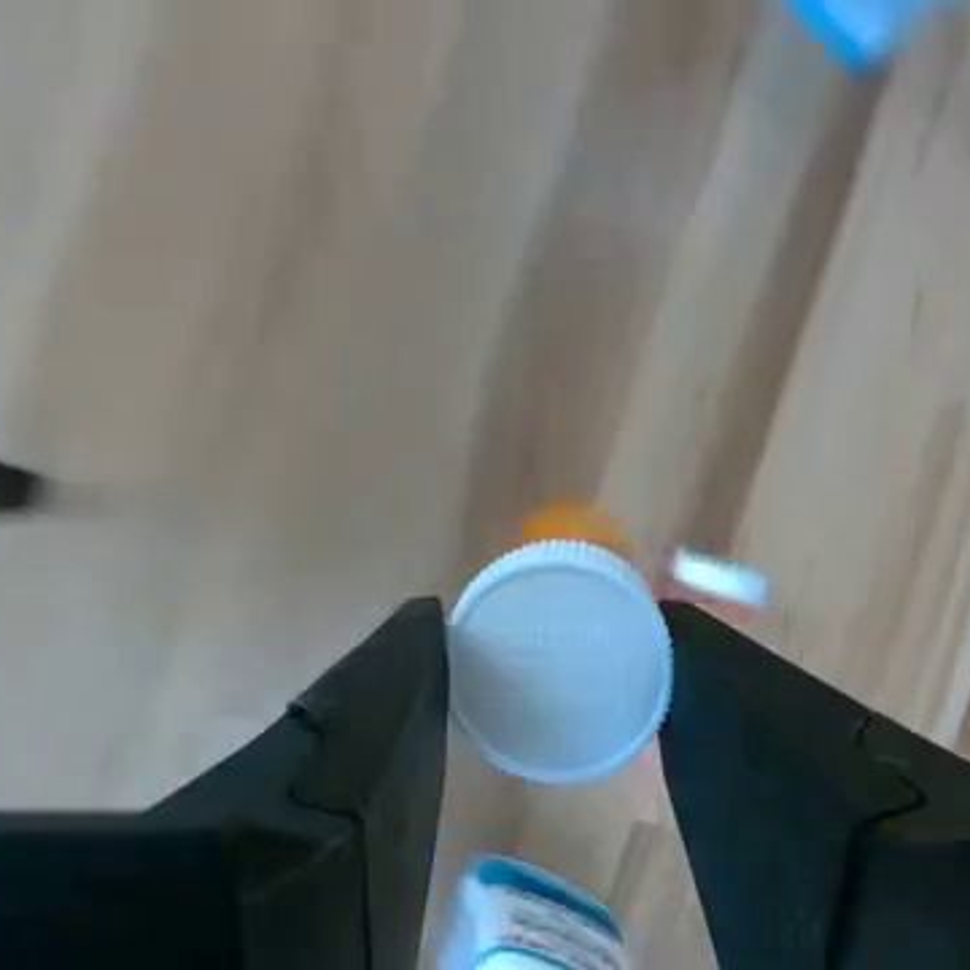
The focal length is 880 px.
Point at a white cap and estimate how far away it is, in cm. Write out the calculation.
Location: (561, 637)
Opposite edges: (560, 542), (560, 782)
Apparent size = 782 − 542 = 240 px
Physical size ≈ 2.6 cm
Distance = focal length × physical size / apparent size = 880 × 2.6 / 240 = 9.5 cm
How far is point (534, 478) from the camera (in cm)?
26.9
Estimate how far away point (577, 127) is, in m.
0.266
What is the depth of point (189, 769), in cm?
26.9
